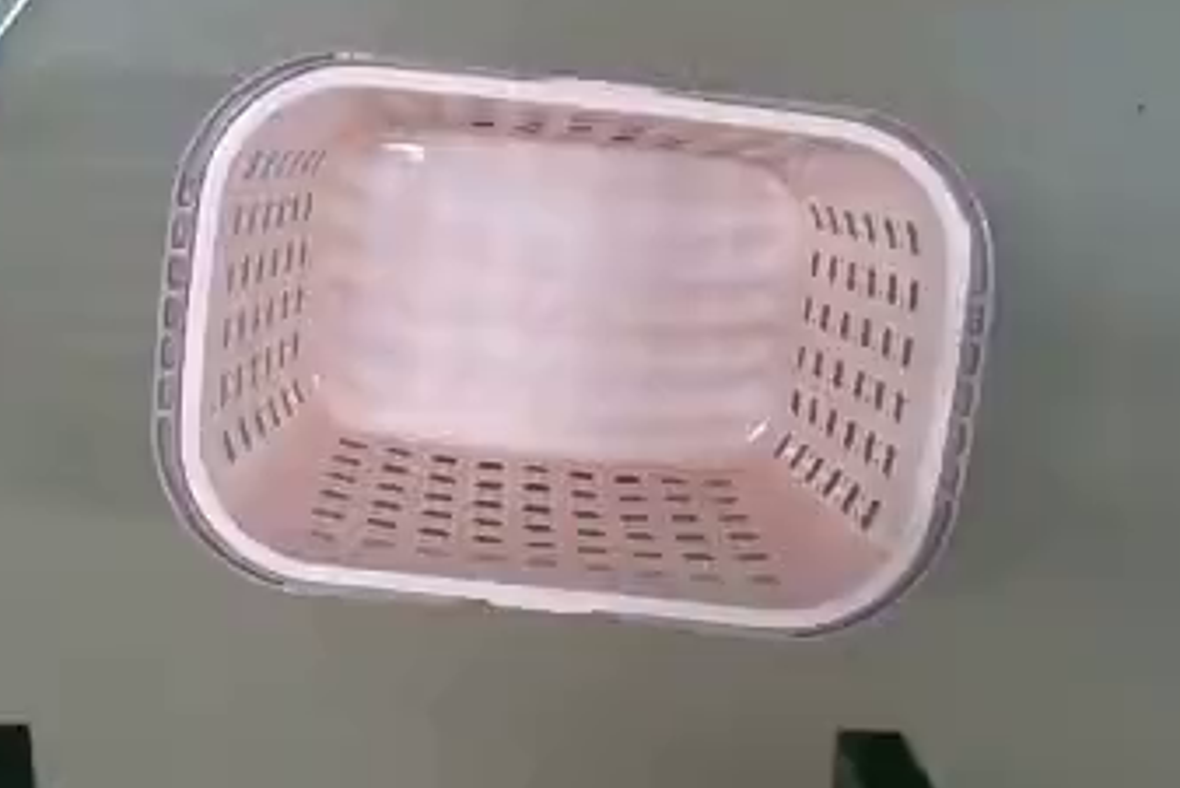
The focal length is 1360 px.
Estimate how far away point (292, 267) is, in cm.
62.1
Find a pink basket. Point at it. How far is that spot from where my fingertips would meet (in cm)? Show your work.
Where the fingertips would meet: pixel (441, 751), depth: about 15.6 cm
Pink basket: pixel (544, 344), depth: about 66.7 cm
Ahead = object depth - fingertip depth = 66.7 - 15.6 = 51.1 cm
Right of the fingertips: about 2.3 cm
Down from the fingertips: about -3.4 cm
Distance = sqrt(ahead^2 + right^2 + down^2) = sqrt(51.1^2 + 2.3^2 + (-3.4)^2) = 51.3 cm
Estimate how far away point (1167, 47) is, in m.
0.661
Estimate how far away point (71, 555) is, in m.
0.681
